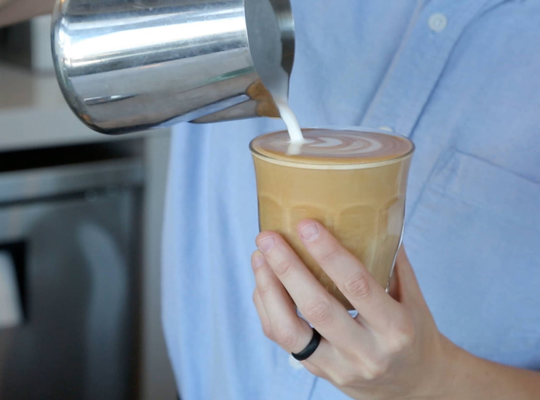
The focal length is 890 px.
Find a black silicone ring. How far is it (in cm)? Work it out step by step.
Position in the image: (309, 348)
Edges: (298, 360), (320, 334)
Size in the image = sqrt((320 - 298)^2 + (360 - 334)^2) = 34 px
Real size: about 1.8 cm
Depth = focal length * real size / size in the image = 890 * 1.8 / 34 = 47.1 cm
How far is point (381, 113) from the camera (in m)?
0.556
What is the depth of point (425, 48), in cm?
53.6
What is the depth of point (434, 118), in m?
0.544
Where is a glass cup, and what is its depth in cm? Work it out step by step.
Position in the image: (337, 192)
Edges: (249, 145), (402, 229)
Size in the image = sqrt((402 - 249)^2 + (229 - 145)^2) = 175 px
Real size: about 9.2 cm
Depth = focal length * real size / size in the image = 890 * 9.2 / 175 = 46.8 cm
